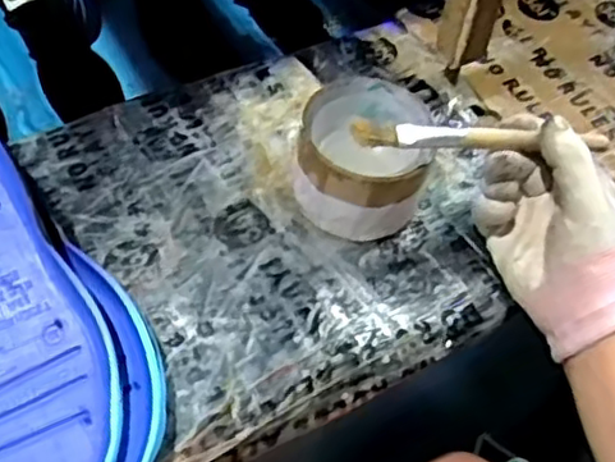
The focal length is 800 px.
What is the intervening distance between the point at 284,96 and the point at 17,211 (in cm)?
20.2

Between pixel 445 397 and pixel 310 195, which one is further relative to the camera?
pixel 445 397

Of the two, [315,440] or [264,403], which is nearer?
[264,403]

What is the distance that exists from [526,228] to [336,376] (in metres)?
0.135

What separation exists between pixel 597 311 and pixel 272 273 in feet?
0.565

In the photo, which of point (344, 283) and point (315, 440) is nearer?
point (344, 283)

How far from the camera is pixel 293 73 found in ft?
1.768

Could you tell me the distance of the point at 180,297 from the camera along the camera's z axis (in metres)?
0.437

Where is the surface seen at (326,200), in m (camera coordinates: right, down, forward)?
(0.011, -0.017, 0.445)

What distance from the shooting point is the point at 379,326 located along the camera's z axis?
0.434 metres

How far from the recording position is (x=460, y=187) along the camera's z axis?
0.495 m

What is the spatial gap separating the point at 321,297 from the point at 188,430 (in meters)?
0.101

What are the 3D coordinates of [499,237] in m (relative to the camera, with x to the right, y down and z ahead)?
(0.109, 0.004, 0.457)

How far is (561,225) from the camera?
1.368 ft

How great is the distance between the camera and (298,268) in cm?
45.0

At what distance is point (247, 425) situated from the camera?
15.76 inches

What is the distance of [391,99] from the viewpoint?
1.531ft

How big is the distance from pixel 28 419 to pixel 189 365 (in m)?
0.085

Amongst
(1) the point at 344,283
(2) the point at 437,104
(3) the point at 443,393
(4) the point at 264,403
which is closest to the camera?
(4) the point at 264,403

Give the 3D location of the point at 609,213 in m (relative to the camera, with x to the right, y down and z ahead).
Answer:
(0.154, -0.009, 0.413)

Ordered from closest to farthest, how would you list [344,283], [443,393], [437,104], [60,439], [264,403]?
[60,439], [264,403], [344,283], [437,104], [443,393]

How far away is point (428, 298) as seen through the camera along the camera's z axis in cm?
44.8

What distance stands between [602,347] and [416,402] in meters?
0.365
